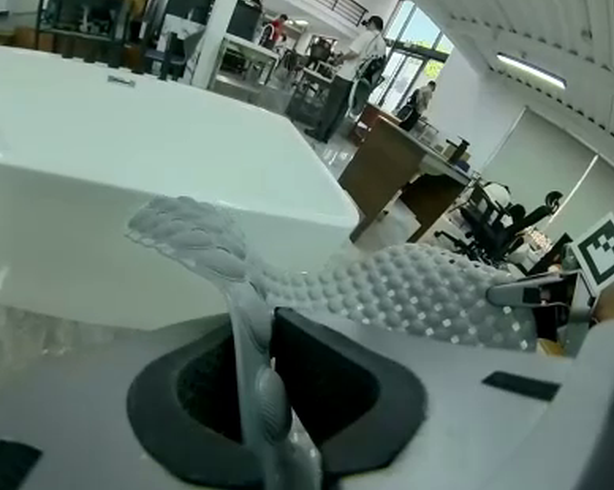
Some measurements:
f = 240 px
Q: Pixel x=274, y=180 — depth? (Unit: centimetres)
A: Approximately 55 cm
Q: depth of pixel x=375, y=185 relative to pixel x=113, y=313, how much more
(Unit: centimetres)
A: Approximately 94 cm
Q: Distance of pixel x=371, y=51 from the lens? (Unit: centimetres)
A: Approximately 231 cm
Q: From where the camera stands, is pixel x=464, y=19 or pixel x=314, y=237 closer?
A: Pixel x=314, y=237
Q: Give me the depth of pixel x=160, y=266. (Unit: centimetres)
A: Approximately 46 cm
